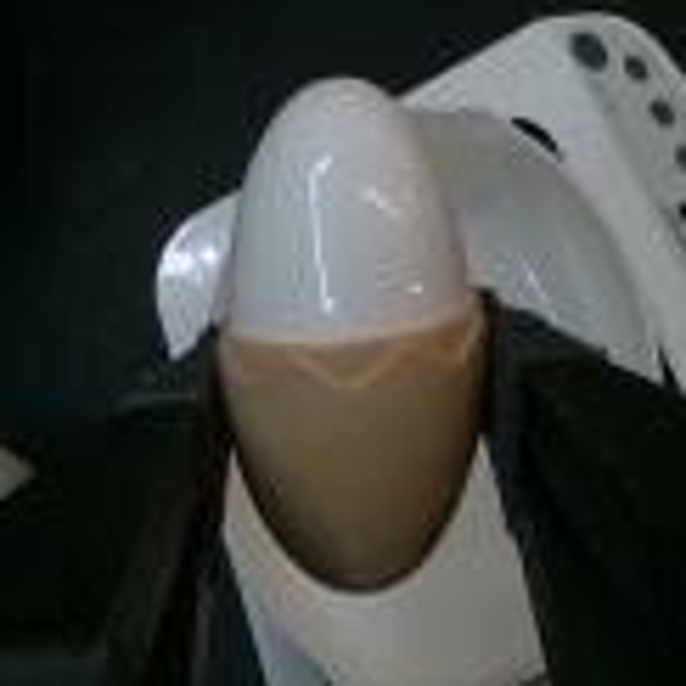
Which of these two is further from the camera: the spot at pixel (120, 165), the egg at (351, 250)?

The spot at pixel (120, 165)

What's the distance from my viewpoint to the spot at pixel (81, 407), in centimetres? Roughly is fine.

33cm

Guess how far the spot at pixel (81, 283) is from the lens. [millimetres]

342mm

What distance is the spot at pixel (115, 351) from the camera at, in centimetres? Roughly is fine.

33cm

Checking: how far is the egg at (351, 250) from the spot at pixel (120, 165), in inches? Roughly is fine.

11in

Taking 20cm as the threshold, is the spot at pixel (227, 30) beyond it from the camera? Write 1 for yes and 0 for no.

1

